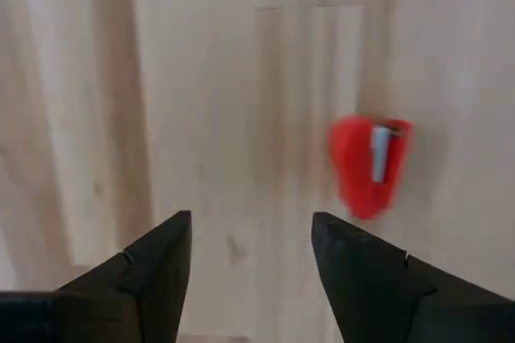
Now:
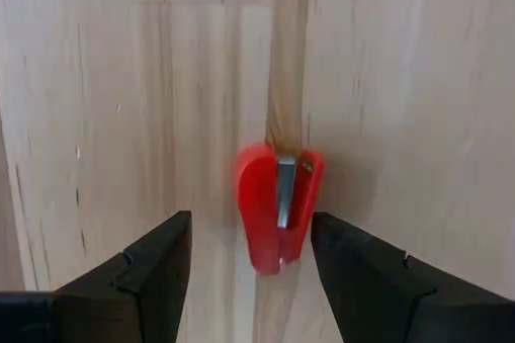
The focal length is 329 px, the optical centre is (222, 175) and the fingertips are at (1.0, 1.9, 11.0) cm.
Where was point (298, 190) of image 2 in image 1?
[389, 149]
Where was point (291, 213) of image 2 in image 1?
[385, 171]
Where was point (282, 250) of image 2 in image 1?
[377, 200]
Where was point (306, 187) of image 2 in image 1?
[395, 147]
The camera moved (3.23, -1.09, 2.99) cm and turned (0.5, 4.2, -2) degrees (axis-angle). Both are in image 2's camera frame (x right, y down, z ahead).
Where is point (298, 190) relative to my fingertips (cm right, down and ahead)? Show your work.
In image 1: (389, 149)
Lens distortion: small
Without the rotation = (389, 149) rotated by (-0.5, -4.2, 2) degrees = (360, 158)
Shift in x = 360 - 298 = 62 px
Pixels from centre = 360 - 222 = 138 px
Depth = (focal length * move right - pixels from centre * move ahead) / shift = (329 * 3.23 - 138 * 2.99) / 62 = (1062.67 - 412.62) / 62 = 650.05 / 62 = 10.5 cm
Right of the camera = (x - centre x) * depth / focal length = (298 - 222) * 10.5 / 329 = 2.4 cm
Down from the camera = (y - centre y) * depth / focal length = (190 - 175) * 10.5 / 329 = 0.5 cm
From the fingertips = (right, down, depth) - fingertips = (2.4, 0.5, 10.5) - (1.0, 1.9, 11.0) = (1.4, -1.4, -0.5) cm
Would closing now pinch that exact spot? maybe
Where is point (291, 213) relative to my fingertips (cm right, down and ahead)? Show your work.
In image 1: (385, 171)
Lens distortion: small
Without the rotation = (385, 171) rotated by (-0.5, -4.2, 2) degrees = (356, 179)
Shift in x = 356 - 291 = 65 px
Pixels from centre = 356 - 222 = 134 px
Depth = (focal length * move right - pixels from centre * move ahead) / shift = (329 * 3.23 - 134 * 2.99) / 65 = (1062.67 - 400.66) / 65 = 662.01 / 65 = 10.2 cm
Right of the camera = (x - centre x) * depth / focal length = (291 - 222) * 10.2 / 329 = 2.1 cm
Down from the camera = (y - centre y) * depth / focal length = (213 - 175) * 10.2 / 329 = 1.2 cm
From the fingertips = (right, down, depth) - fingertips = (2.1, 1.2, 10.2) - (1.0, 1.9, 11.0) = (1.1, -0.7, -0.8) cm
Would closing now pinch that exact spot? yes
